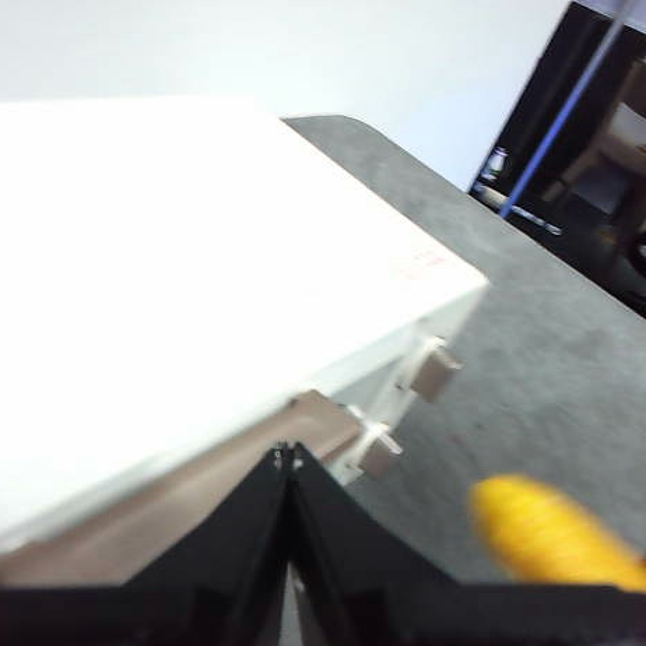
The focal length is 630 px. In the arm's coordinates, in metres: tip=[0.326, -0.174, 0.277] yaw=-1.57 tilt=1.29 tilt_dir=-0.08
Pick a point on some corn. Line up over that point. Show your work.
Corn: pixel (562, 530)
Going straight down, the gripper lands at: (224, 637)
Offset right in the picture ≈ 0.122 m
Offset up in the picture ≈ 0.061 m
Picture right, in the arm's axes = (cos(yaw), sin(yaw)) = (cos(-1.57), sin(-1.57)) = (0.001, -1.000)
Picture up, in the arm's axes = (-sin(yaw), cos(yaw)) = (1.000, 0.001)
Move = offset right × picture right + offset up × picture up = 0.122 × (0.001, -1.000) + 0.061 × (1.000, 0.001) = (0.061, -0.122) m
Target = tip + move = (0.326, -0.174) + (0.061, -0.122) = (0.387, -0.296) m
Length of the move = √(0.061² + (-0.122)²) = 0.136 m
Lined up before moving (within 0.02 m)? 0.136 ≥ 0.02, so no
